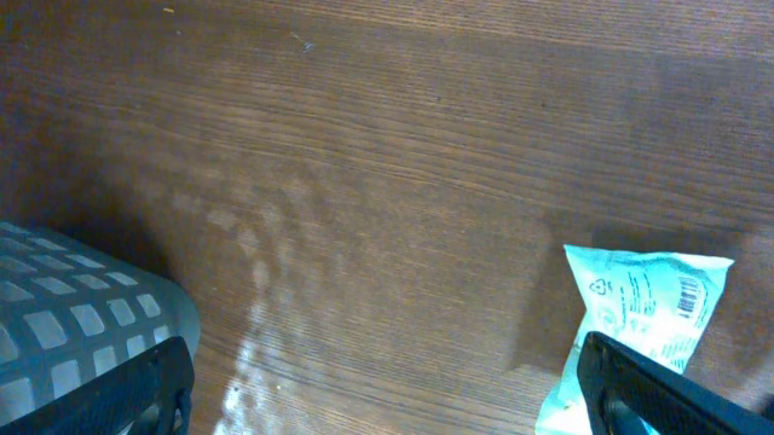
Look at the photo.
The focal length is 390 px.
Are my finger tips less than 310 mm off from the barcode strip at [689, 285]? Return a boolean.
True
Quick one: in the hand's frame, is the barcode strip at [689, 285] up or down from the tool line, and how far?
Down by 53 mm.
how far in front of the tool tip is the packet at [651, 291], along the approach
99 mm.
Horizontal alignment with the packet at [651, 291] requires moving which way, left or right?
Right.
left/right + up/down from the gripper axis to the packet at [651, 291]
Right by 141 mm; down by 54 mm.
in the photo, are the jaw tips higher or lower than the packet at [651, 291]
Lower.
